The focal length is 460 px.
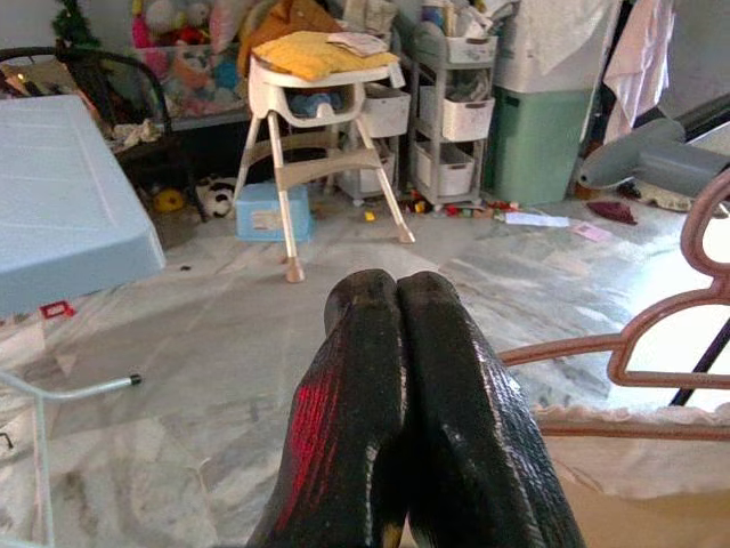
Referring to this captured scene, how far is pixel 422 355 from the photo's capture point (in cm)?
6.8

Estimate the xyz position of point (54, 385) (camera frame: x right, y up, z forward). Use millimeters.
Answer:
(-812, -308, 1212)

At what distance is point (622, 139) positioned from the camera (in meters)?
0.271

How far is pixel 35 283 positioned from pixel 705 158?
0.491 m

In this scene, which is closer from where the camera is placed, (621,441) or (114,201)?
(621,441)

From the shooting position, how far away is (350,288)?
0.087 m

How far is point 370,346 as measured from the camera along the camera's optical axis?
66 mm

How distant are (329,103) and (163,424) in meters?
1.138

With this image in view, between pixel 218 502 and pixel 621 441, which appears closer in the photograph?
pixel 621 441

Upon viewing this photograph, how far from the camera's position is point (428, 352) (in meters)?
0.068

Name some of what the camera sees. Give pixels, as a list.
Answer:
- pink hanger (673, 331)

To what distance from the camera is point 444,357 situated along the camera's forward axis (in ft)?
0.219

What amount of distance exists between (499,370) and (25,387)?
1.176 meters

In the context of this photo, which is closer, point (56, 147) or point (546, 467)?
point (546, 467)

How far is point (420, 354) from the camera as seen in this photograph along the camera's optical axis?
2.67 inches

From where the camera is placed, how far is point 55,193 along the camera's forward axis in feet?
1.677

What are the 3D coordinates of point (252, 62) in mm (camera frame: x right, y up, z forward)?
(-377, 697, 1569)
